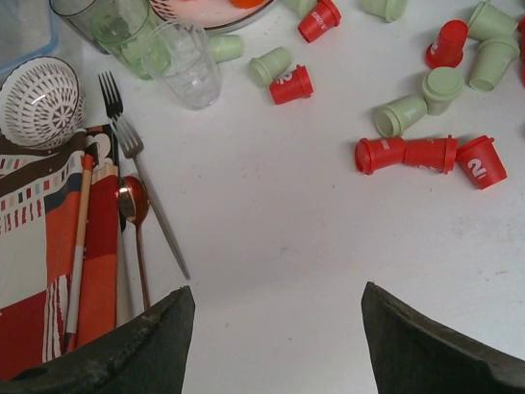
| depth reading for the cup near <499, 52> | 14 inches. |
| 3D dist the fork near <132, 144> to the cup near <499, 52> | 16 inches. |
